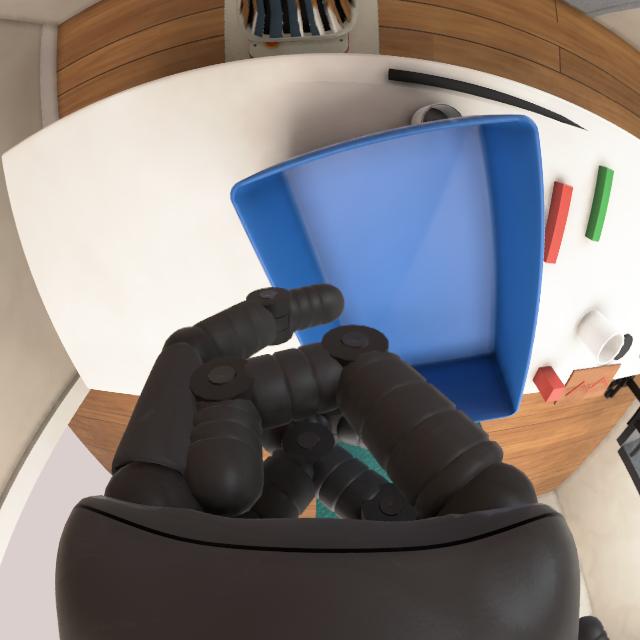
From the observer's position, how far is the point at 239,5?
483 millimetres

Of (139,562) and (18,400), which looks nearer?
(139,562)

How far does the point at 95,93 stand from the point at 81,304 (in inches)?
41.97

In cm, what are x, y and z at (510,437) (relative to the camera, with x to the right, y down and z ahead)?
(150.4, 92.7, 194.7)

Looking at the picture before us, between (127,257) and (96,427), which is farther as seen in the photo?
(96,427)

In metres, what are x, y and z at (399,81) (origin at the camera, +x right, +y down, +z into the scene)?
(0.097, -0.291, 0.281)

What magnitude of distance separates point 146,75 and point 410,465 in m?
1.38

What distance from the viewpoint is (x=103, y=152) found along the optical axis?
32.1 cm

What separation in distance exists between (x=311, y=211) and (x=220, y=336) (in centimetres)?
30.7

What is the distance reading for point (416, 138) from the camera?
0.921 feet

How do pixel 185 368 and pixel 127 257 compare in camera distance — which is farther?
pixel 127 257

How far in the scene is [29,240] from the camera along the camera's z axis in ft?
1.27

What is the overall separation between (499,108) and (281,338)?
42.2 cm

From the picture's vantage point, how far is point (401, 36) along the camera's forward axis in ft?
2.30

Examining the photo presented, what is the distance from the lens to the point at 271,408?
65 millimetres

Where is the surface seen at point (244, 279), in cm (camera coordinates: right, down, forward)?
(-11.2, -6.0, 44.0)

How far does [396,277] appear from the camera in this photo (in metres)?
0.40

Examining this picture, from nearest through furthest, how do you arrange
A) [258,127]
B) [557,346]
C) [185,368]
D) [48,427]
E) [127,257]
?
[185,368] < [258,127] < [127,257] < [557,346] < [48,427]

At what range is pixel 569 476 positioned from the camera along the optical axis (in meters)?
2.63

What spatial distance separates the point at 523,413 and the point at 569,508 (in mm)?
2605

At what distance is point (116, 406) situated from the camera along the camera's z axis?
1833mm

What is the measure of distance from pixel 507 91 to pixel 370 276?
1.097ft

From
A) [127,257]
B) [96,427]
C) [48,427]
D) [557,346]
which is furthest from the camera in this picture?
[96,427]
